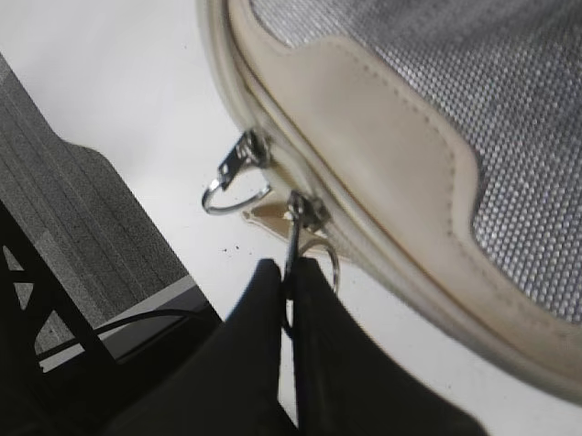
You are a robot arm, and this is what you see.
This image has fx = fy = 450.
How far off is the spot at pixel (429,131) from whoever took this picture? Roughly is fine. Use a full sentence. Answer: The spot at pixel (429,131) sits 4 in from the camera.
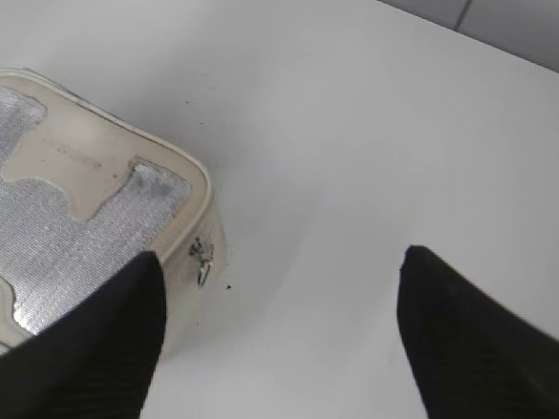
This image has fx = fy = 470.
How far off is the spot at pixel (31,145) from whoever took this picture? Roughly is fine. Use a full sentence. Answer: The spot at pixel (31,145) sits 11 in from the camera.
